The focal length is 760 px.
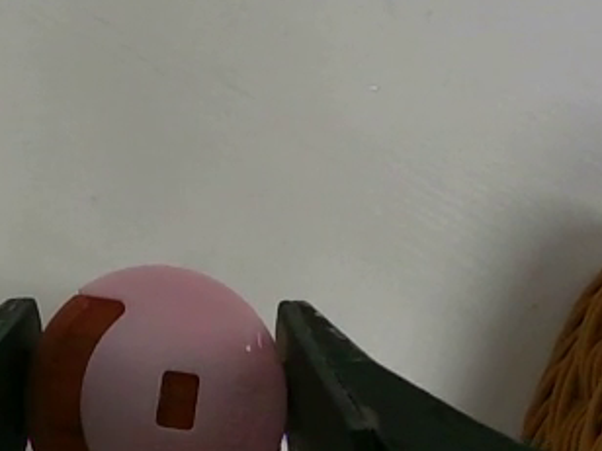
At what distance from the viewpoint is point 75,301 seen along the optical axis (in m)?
0.129

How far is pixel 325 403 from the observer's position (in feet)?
0.326

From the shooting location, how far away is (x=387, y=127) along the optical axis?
273 mm

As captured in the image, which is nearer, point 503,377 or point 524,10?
point 503,377

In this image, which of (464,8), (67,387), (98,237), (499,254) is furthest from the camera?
(464,8)

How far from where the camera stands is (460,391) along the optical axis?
253 mm

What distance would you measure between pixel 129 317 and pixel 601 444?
0.427 feet

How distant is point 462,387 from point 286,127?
0.338 feet

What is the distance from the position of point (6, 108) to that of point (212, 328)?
15.5 cm

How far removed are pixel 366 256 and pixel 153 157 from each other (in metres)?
0.078

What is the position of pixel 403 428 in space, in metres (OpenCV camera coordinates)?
(0.011, 0.022, 0.084)

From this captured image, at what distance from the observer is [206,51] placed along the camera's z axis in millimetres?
266

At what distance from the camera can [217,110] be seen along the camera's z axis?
10.30 inches

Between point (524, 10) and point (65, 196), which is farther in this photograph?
point (524, 10)

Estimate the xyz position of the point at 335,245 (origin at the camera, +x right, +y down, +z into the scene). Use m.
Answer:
(0.011, 0.007, 0.257)

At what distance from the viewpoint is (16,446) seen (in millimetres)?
125

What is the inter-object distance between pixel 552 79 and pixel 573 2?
34mm

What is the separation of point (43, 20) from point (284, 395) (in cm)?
18.3

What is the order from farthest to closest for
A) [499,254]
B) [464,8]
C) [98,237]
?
1. [464,8]
2. [499,254]
3. [98,237]

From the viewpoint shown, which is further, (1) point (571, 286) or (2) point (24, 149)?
(1) point (571, 286)

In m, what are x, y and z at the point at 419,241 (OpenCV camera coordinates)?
(0.039, 0.005, 0.264)

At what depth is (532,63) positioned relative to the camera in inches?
11.45

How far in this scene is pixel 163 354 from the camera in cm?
12.6
